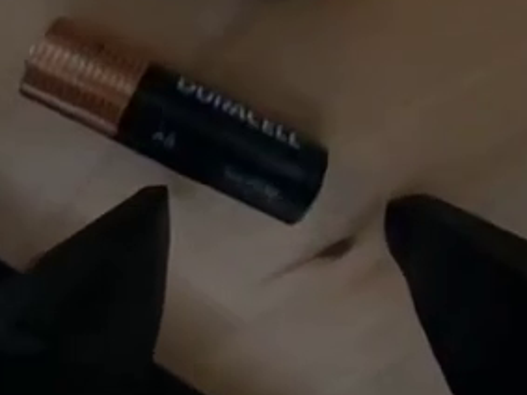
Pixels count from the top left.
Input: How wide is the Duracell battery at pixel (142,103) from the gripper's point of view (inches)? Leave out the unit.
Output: 0.5
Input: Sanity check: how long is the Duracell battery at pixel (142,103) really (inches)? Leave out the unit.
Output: 1.8
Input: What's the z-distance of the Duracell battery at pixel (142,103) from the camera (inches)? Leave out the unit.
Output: 3.4
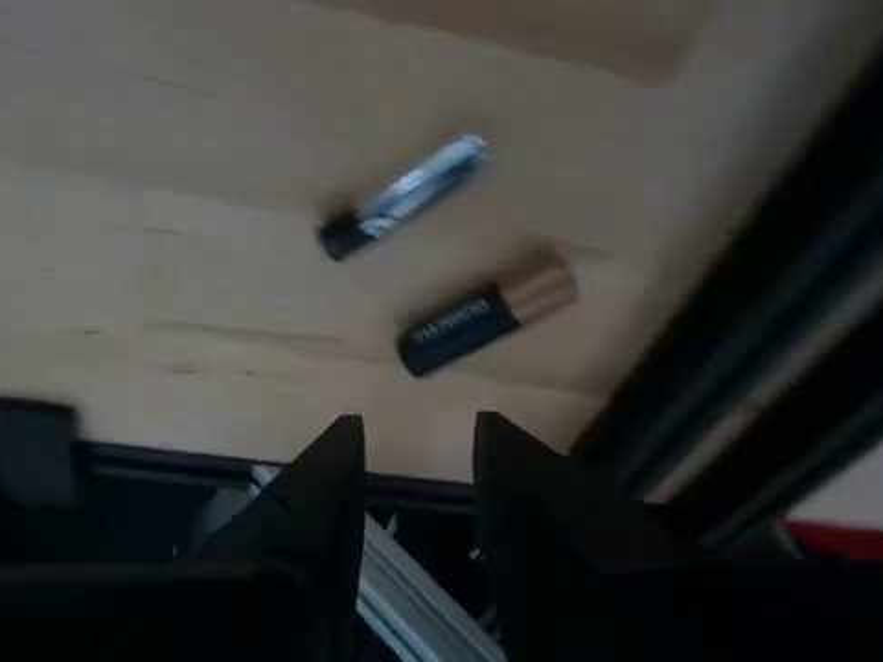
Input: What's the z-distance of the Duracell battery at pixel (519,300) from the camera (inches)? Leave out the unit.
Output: 6.0
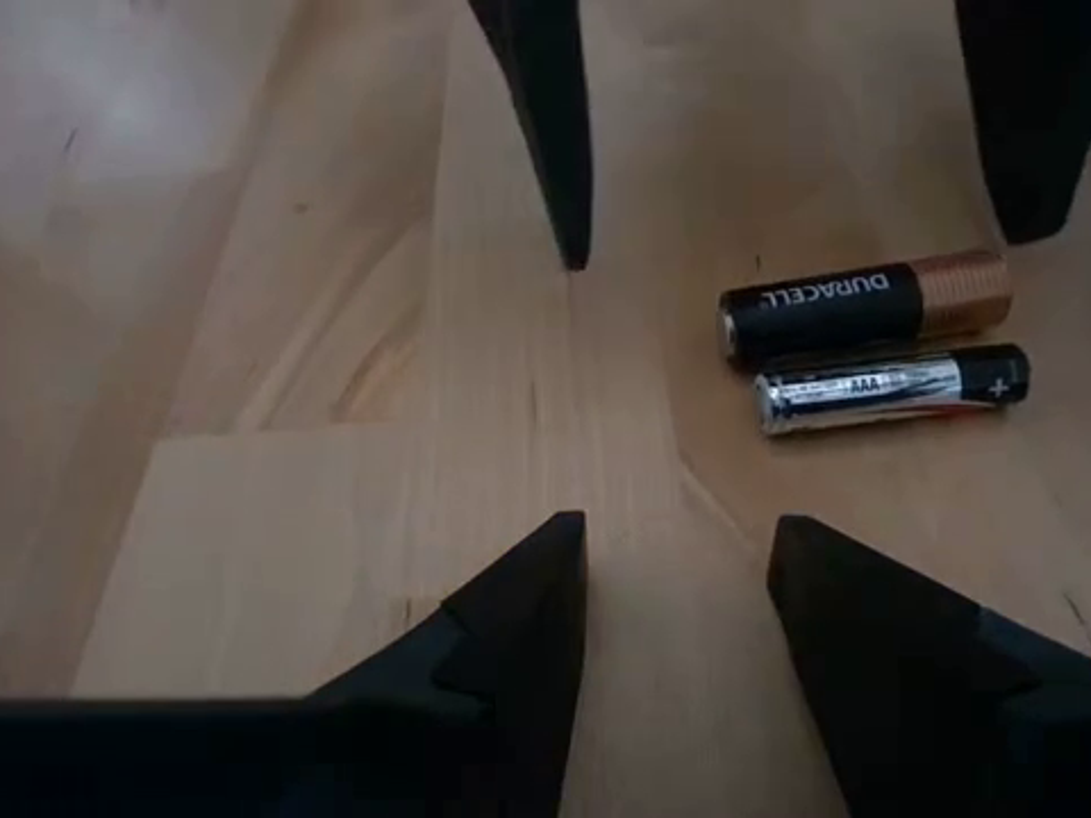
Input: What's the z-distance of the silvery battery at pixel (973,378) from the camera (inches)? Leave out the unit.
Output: 4.6
